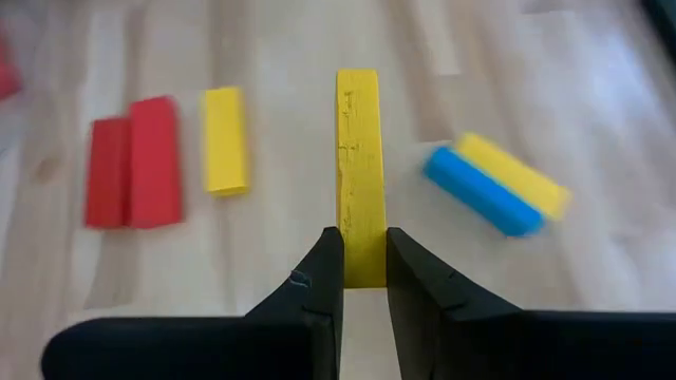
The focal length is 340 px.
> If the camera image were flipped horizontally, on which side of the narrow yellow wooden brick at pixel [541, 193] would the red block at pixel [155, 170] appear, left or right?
right
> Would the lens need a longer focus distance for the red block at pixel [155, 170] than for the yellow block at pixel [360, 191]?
yes
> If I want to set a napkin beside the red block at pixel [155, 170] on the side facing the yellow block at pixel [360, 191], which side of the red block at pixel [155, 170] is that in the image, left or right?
right
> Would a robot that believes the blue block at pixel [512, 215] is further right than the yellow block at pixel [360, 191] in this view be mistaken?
no
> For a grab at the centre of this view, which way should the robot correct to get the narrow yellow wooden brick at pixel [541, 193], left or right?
right
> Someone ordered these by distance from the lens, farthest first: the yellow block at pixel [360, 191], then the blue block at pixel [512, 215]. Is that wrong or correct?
wrong
